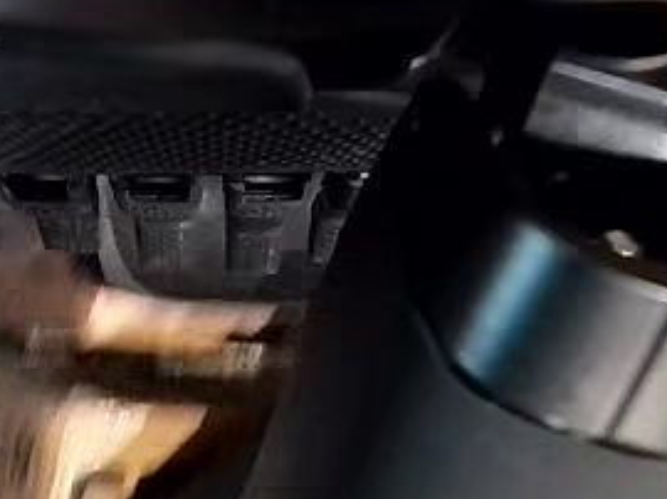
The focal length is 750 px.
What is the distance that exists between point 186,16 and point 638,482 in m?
0.05

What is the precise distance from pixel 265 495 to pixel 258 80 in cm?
4.0

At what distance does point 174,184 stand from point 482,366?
0.06m

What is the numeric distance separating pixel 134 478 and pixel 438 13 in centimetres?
27.0

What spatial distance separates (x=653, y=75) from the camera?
0.06 metres

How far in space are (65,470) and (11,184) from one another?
0.649 feet

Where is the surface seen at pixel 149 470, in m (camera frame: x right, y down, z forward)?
(-0.074, 0.090, 0.291)

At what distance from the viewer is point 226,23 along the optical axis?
5.4 cm

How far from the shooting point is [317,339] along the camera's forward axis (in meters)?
0.07

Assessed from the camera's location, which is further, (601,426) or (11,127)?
(11,127)

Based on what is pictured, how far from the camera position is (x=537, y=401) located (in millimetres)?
57

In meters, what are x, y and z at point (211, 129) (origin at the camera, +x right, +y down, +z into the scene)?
(-0.013, -0.013, 0.082)

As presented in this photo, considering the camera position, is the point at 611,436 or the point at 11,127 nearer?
the point at 611,436

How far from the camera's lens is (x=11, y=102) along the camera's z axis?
0.07 metres

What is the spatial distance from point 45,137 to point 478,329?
0.05 m

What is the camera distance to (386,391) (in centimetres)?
6.1

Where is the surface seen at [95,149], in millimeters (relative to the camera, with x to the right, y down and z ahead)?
(-28, -12, 87)

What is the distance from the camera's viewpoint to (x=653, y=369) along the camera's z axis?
0.06m

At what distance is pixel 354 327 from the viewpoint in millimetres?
64

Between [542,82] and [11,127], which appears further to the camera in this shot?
[11,127]

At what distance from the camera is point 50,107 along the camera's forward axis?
68mm
